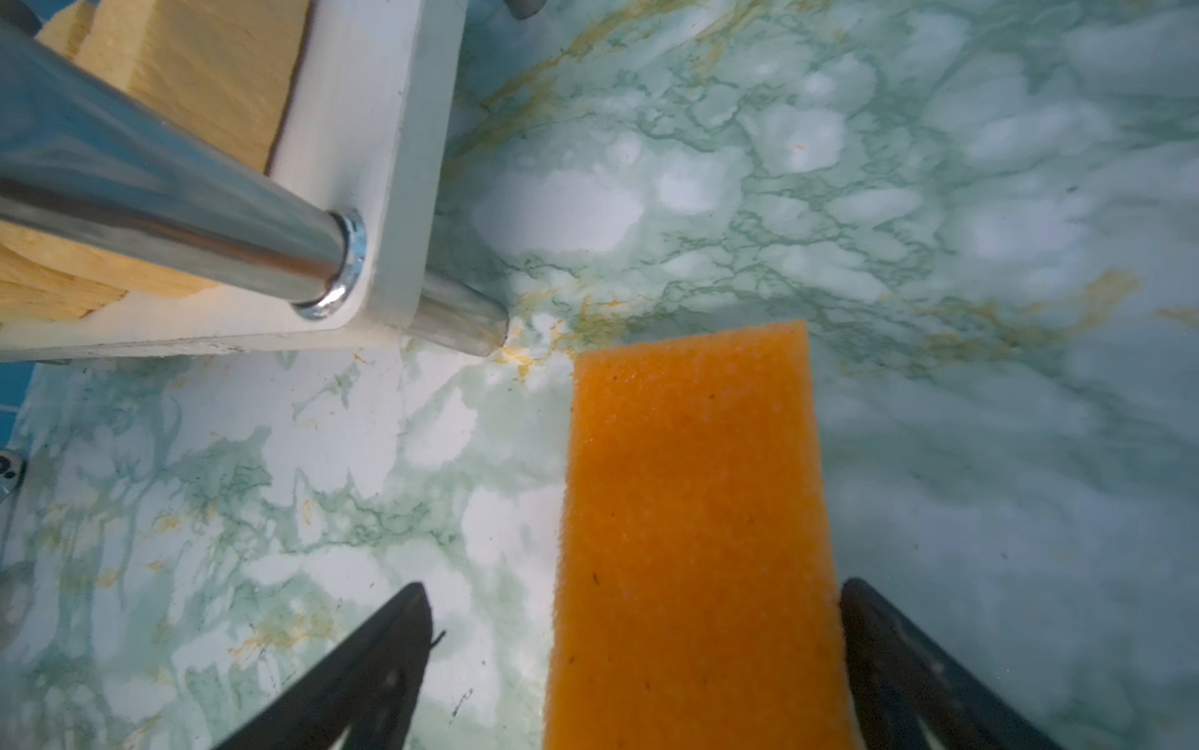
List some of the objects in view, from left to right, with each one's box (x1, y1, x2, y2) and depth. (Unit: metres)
- wooden block: [0, 0, 308, 297], 0.127 m
- orange sponge: [545, 322, 857, 750], 0.089 m

